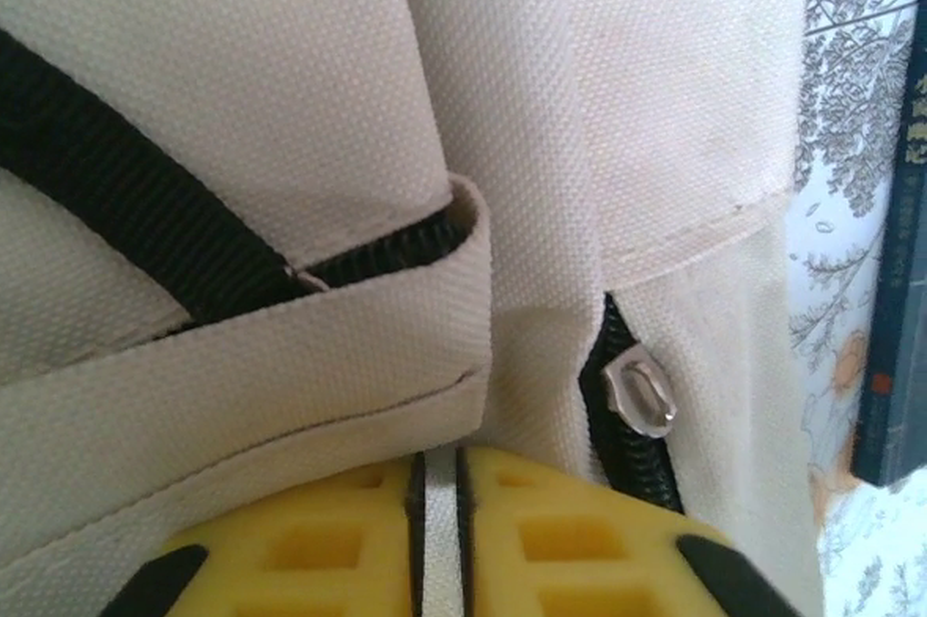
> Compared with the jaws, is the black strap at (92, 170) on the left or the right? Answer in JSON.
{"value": "left"}
